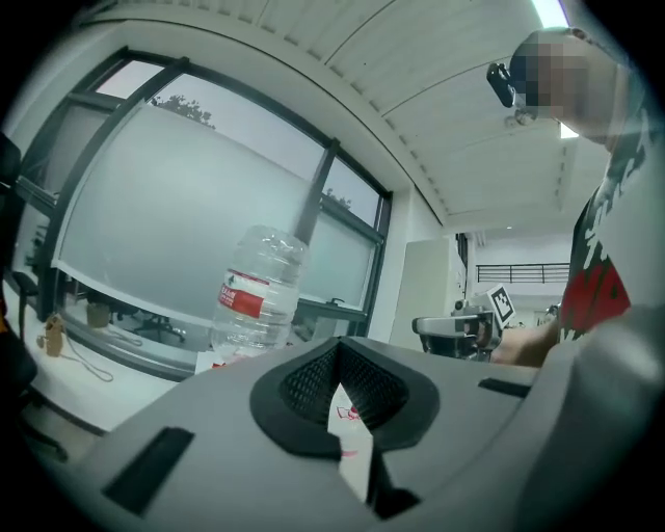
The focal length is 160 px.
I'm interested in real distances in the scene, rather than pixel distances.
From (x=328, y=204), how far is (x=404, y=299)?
3.410ft

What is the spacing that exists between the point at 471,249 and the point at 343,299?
7.16 meters

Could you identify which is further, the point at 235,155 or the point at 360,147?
the point at 360,147

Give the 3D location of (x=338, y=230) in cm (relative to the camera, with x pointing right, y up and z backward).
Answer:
(3.6, 30.6, -137.7)

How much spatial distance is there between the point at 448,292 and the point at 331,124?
174.9 cm

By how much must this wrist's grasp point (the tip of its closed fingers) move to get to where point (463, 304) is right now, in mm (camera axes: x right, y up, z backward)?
(255, -29, -150)

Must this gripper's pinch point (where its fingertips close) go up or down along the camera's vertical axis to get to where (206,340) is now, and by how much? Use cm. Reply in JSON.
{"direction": "down", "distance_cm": 42.2}

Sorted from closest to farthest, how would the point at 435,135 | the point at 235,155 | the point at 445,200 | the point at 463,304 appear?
the point at 463,304 < the point at 235,155 < the point at 435,135 < the point at 445,200

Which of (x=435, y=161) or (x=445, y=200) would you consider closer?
(x=435, y=161)

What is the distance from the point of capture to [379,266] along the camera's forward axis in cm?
159.3

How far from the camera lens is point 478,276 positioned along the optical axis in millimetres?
5372

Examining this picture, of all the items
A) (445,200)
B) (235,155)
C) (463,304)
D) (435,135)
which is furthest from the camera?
(445,200)

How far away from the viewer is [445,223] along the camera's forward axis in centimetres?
222.6

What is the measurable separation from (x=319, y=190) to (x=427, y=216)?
1.53 meters

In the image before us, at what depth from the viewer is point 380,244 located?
1.64 meters

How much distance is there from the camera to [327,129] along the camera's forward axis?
120.5 centimetres

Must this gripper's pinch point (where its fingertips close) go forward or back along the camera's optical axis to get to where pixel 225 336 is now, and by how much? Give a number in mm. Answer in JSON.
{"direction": "forward", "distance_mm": 238}

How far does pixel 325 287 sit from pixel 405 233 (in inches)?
38.11

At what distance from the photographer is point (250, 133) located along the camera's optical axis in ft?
2.94

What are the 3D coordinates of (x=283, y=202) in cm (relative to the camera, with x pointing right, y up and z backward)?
(-37.3, 45.6, -107.2)

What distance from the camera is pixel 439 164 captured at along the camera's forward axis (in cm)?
146.8

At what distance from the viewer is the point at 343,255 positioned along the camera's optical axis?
1407mm

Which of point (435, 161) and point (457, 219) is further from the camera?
point (457, 219)

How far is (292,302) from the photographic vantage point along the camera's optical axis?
1.501 feet

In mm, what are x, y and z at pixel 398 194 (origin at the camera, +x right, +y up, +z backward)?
(781, 847, -1739)

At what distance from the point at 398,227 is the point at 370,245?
372 mm

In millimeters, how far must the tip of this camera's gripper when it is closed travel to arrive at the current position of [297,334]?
1189
